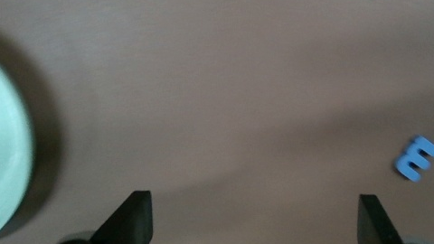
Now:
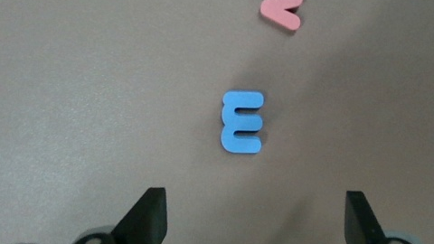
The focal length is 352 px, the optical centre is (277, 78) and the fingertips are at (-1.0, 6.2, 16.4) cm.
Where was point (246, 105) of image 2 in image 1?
[426, 150]
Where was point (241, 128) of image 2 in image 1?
[415, 162]
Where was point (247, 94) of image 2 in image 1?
[431, 145]
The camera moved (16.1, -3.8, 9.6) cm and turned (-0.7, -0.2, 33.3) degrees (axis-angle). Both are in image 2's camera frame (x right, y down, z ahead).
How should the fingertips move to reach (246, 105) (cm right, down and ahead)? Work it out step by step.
In image 1: (426, 150)
Lens distortion: small
Corrected for the turn = (426, 150) rotated by (0.7, 0.2, -33.3) degrees = (441, 52)
Disparity in x = 441 - 246 = 195 px
Pixels from centre = 441 - 277 = 164 px
Depth = (focal length * move right - pixels from centre * move ahead) / disparity = (352 * 16.1 - 164 * 9.6) / 195 = (5667.2 - 1574.4) / 195 = 4092.8 / 195 = 21.0 cm
Right of the camera = (x - centre x) * depth / focal length = (246 - 277) * 21.0 / 352 = -1.8 cm
Down from the camera = (y - centre y) * depth / focal length = (105 - 78) * 21.0 / 352 = 1.6 cm
Offset = (right, down, depth) - fingertips = (-1.8, 1.6, 21.0) - (-1.0, 6.2, 16.4) = (-0.8, -4.6, 4.6) cm
Between the fingers? no
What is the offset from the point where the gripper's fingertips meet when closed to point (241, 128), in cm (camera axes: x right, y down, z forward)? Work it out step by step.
In image 1: (415, 162)
Lens distortion: small
Corrected for the turn = (415, 162) rotated by (0.7, 0.2, -33.3) degrees = (438, 68)
Disparity in x = 438 - 241 = 197 px
Pixels from centre = 438 - 277 = 161 px
Depth = (focal length * move right - pixels from centre * move ahead) / disparity = (352 * 16.1 - 161 * 9.6) / 197 = (5667.2 - 1545.6) / 197 = 4121.6 / 197 = 20.9 cm
Right of the camera = (x - centre x) * depth / focal length = (241 - 277) * 20.9 / 352 = -2.1 cm
Down from the camera = (y - centre y) * depth / focal length = (128 - 78) * 20.9 / 352 = 3.0 cm
Offset = (right, down, depth) - fingertips = (-2.1, 3.0, 20.9) - (-1.0, 6.2, 16.4) = (-1.1, -3.2, 4.5) cm
Between the fingers? no
